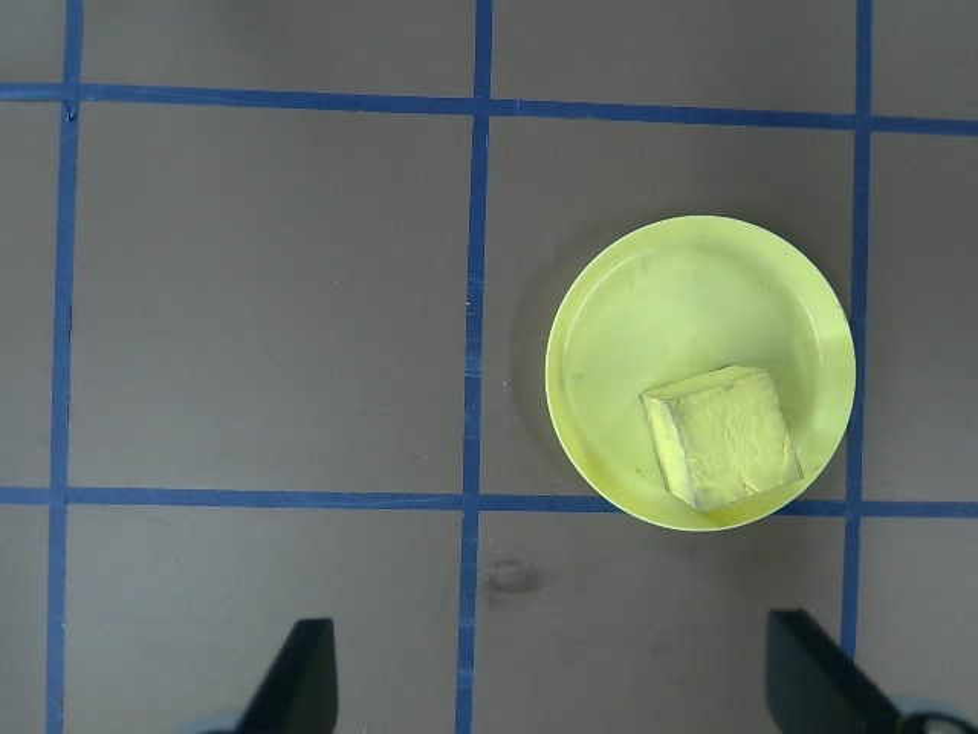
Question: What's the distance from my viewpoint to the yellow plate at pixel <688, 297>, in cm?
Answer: Close to 42.7 cm.

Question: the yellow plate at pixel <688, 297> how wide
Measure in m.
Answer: Something like 0.185 m.

